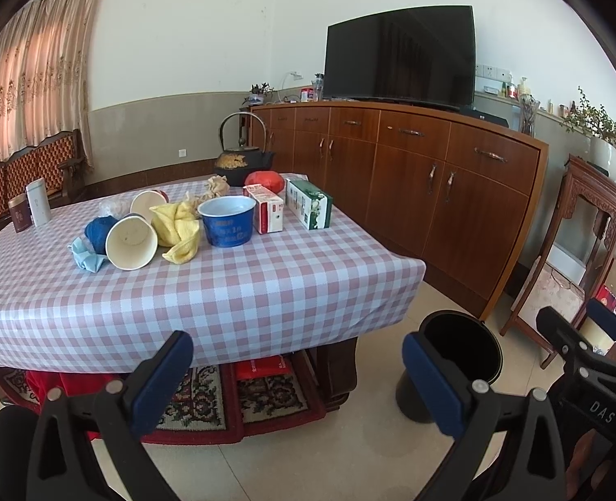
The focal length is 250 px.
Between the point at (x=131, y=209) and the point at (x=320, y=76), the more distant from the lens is the point at (x=320, y=76).
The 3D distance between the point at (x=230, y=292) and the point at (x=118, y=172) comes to 8.9 feet.
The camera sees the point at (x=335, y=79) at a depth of 4.9 feet.
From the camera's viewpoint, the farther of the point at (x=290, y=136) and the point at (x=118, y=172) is the point at (x=118, y=172).
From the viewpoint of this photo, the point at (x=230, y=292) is 0.8 feet away.
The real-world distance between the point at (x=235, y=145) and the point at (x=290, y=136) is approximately 4.1 feet.
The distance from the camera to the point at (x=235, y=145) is 8.6 feet.
